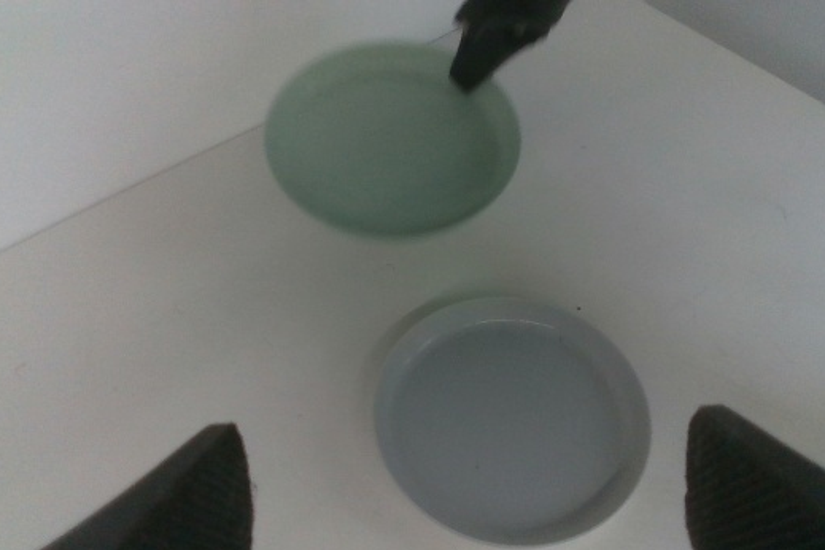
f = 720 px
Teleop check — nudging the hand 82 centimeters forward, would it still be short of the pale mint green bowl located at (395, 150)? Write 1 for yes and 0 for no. 0
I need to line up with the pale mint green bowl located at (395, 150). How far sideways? Left 4.4 centimeters
